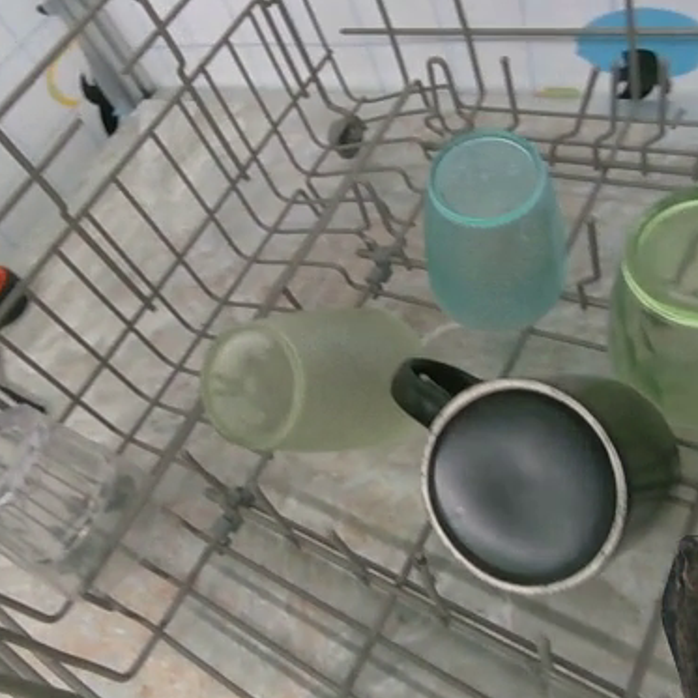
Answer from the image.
**From the camera's view, to catch the black mug before it topples sideways into the pale green tumbler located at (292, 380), put the support on its left or right side?**
Left

**With x increasing to the right across the image, is the x-coordinate of the black mug less than that of the pale green tumbler?**
No

